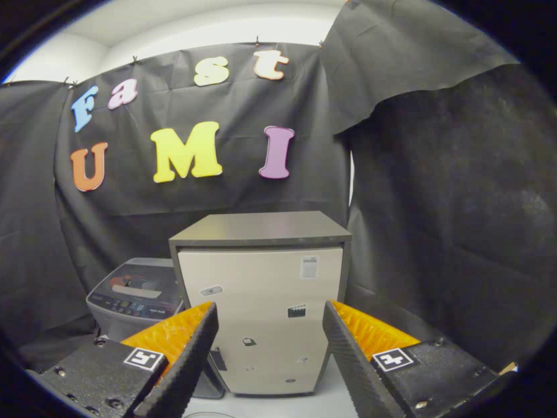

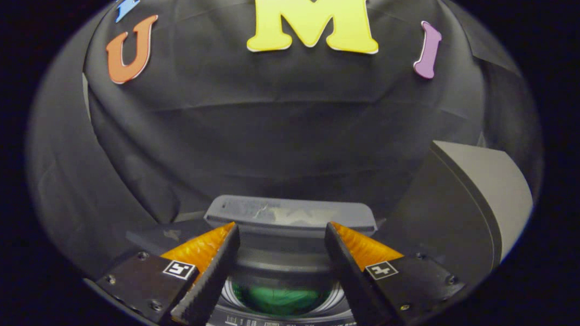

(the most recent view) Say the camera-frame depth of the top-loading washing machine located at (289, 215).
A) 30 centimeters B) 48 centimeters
A
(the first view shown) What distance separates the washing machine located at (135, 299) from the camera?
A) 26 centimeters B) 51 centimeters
B
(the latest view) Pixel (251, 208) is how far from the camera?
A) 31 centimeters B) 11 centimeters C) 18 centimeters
A
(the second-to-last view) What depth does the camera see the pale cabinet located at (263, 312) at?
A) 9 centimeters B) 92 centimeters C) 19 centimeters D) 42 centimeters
D
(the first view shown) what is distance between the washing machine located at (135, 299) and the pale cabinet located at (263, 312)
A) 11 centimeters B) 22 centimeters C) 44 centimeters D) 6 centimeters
C
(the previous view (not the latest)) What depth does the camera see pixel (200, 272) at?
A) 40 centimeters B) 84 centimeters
A
